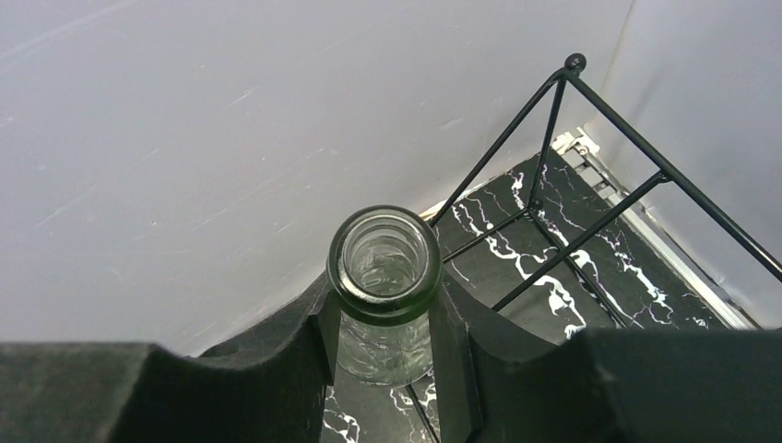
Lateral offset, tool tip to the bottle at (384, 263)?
Probably 0.5 centimeters to the right.
